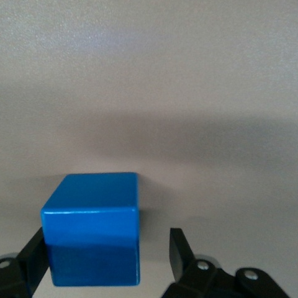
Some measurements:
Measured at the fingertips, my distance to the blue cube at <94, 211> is 2.0 inches.
